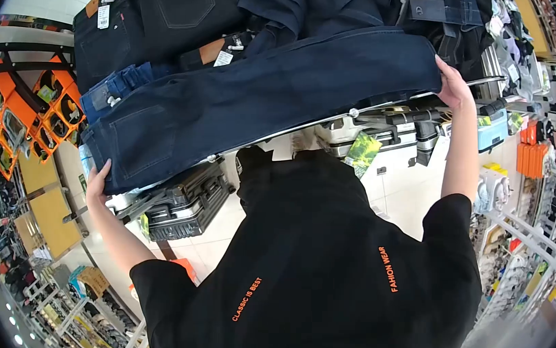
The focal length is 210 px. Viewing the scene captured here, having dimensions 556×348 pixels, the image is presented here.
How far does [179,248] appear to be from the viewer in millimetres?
1697

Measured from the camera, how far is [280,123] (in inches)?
20.06

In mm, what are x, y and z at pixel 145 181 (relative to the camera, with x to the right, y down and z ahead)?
(-351, 22, 479)

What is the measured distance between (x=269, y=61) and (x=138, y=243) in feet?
1.726

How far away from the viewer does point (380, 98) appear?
17.74 inches

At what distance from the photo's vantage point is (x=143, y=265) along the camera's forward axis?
1.124 feet

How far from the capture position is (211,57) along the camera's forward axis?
1.676 feet

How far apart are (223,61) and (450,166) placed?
0.630m

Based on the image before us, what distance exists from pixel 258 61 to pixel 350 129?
0.445 metres

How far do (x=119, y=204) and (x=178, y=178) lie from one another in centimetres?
39.8

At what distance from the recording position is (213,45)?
0.499 metres

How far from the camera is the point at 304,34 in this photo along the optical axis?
0.381 m

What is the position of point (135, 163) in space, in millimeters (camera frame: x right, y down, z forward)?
(-364, -22, 450)

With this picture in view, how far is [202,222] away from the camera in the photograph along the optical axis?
3.067 feet

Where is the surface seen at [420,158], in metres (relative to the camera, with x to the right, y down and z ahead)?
(0.630, -0.064, 0.774)

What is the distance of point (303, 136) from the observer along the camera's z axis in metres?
1.276
